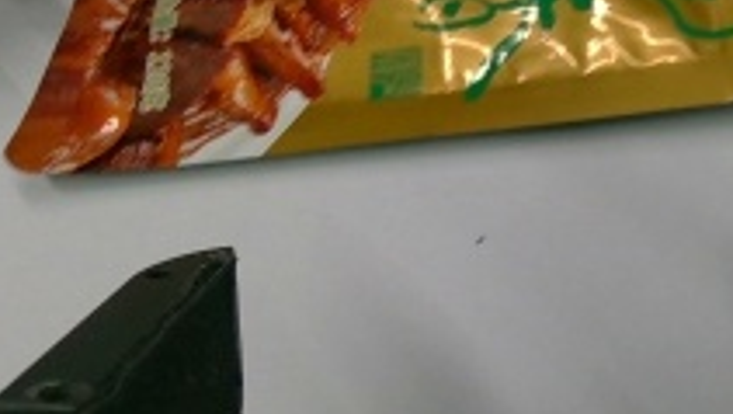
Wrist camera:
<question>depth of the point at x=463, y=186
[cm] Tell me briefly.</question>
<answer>The range from the camera to the point at x=463, y=186 is 17 centimeters.</answer>
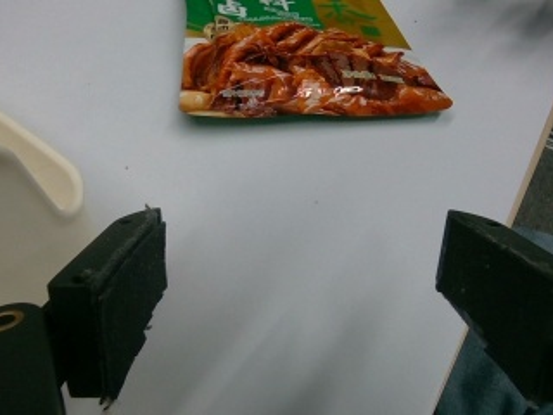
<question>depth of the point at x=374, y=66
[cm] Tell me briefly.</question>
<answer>The range from the camera to the point at x=374, y=66 is 25 centimeters.</answer>
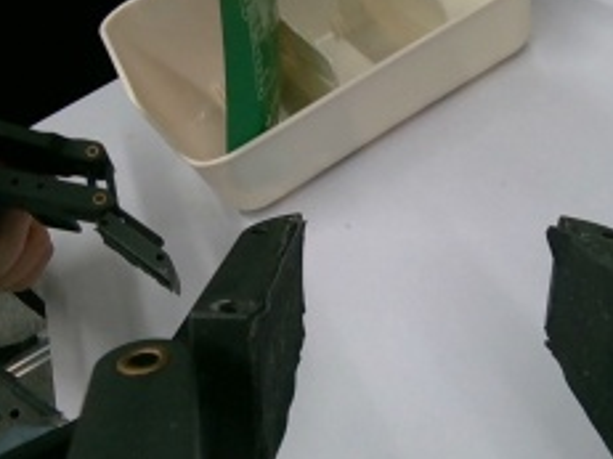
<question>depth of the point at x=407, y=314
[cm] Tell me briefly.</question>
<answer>The range from the camera to the point at x=407, y=314 is 26 centimeters.</answer>
